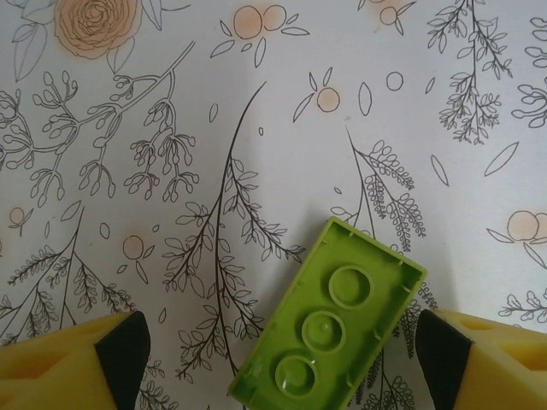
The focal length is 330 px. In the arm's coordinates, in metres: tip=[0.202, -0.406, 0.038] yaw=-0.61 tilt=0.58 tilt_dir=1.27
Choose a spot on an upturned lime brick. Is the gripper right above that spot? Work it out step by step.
Upturned lime brick: at (329, 328)
Spot straight below the gripper: (289, 318)
Gap right in the picture ~ 0.013 m
Gap up in the picture ~ -0.003 m
Picture right, in the arm's axes = (cos(yaw), sin(yaw)) = (cos(-0.61), sin(-0.61)) = (0.820, -0.573)
Picture up, in the arm's axes = (-sin(yaw), cos(yaw)) = (0.573, 0.820)
Move = gap right * picture right + gap up * picture up = 0.013 * (0.820, -0.573) + (-0.003) * (0.573, 0.820) = (0.009, -0.010) m
Target = tip + move = (0.202, -0.406) + (0.009, -0.010) = (0.211, -0.416) m
Length of the move = sqrt(0.009**2 + (-0.010)**2) = 0.013 m
Lined up (within 0.02 m)? 0.013 < 0.02, so yes
